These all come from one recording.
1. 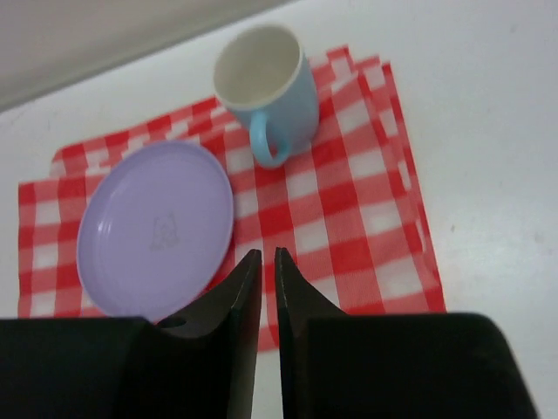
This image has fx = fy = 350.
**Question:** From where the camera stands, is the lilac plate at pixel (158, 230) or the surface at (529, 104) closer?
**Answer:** The surface at (529, 104) is nearer.

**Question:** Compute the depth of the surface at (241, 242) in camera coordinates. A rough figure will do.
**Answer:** Around 0.34 m.

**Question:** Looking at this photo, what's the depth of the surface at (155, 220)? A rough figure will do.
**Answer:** Somewhere near 0.39 m.

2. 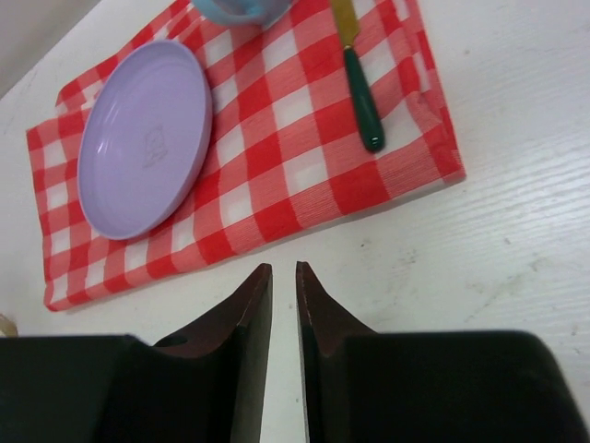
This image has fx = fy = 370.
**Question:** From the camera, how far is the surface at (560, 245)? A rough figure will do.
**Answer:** Around 0.18 m.

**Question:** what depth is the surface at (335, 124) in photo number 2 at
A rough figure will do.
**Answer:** The surface at (335, 124) in photo number 2 sits about 0.24 m away.

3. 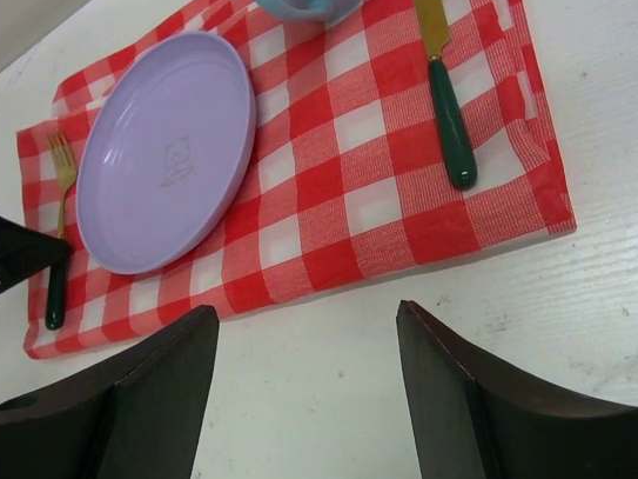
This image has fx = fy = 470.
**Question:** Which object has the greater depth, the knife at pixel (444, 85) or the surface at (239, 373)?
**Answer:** The more distant is the surface at (239, 373).

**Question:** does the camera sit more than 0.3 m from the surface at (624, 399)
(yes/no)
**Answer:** No.

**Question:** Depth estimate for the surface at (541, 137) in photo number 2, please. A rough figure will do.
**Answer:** I'd estimate 0.20 m.

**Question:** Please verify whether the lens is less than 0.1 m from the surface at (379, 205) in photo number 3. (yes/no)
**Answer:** No.

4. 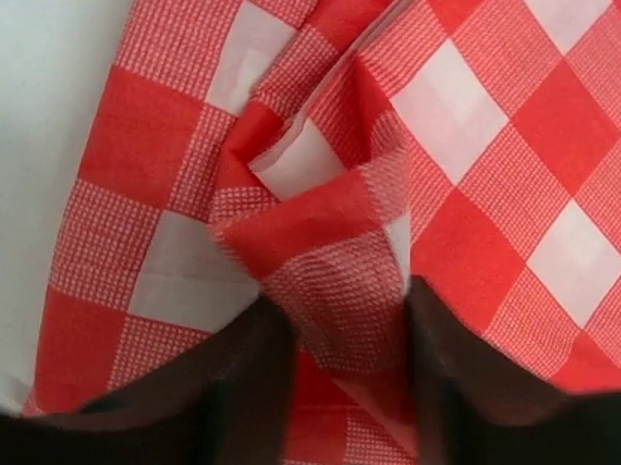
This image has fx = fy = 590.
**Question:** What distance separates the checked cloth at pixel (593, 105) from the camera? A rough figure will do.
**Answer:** About 0.18 m.

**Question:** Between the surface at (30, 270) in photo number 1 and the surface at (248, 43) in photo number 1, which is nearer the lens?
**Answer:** the surface at (248, 43) in photo number 1

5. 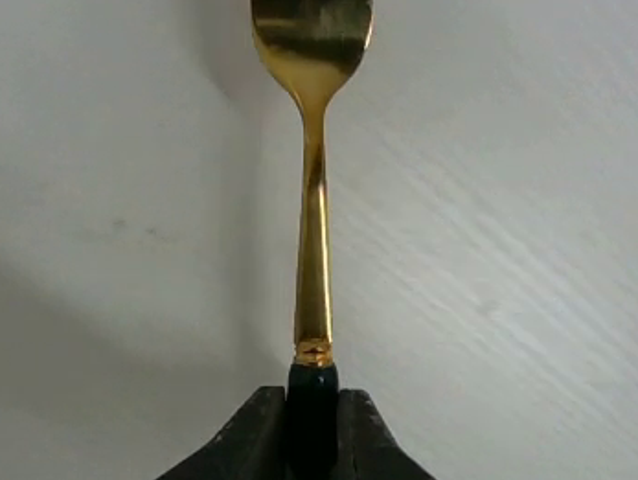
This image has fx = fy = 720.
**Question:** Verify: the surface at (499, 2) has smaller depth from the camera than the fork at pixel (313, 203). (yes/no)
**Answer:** No.

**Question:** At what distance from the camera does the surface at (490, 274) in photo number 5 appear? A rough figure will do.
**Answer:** I'd say 0.18 m.

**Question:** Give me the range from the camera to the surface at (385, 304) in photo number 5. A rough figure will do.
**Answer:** It's about 0.17 m away.

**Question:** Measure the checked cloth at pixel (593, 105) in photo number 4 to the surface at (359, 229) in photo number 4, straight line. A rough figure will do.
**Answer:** It's about 0.11 m.

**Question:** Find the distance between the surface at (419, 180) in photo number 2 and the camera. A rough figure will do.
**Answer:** Around 0.21 m.

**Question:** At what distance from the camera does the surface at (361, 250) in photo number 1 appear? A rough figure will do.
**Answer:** Its depth is about 0.29 m.

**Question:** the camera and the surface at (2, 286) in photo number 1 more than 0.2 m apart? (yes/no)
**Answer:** Yes.

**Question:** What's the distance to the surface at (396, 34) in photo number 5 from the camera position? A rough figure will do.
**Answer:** 0.17 m.

